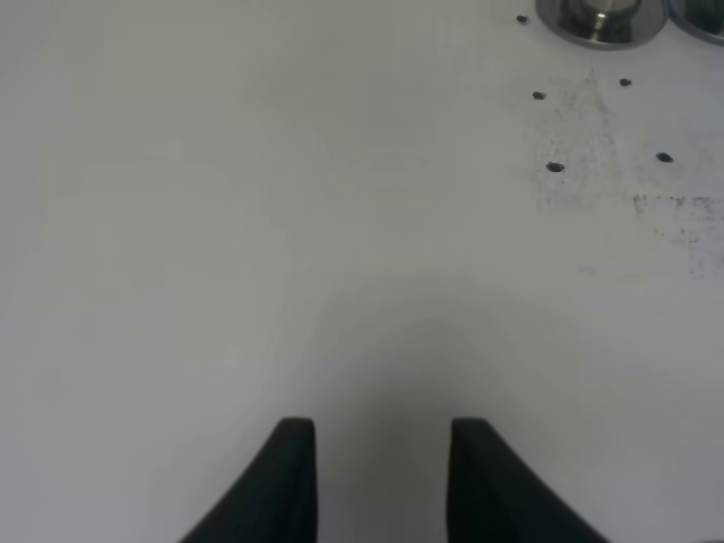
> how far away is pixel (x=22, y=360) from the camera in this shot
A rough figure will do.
33 cm
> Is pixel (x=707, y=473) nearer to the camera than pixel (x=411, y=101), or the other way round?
Pixel (x=707, y=473)
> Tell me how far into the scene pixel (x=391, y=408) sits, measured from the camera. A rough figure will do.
32 cm
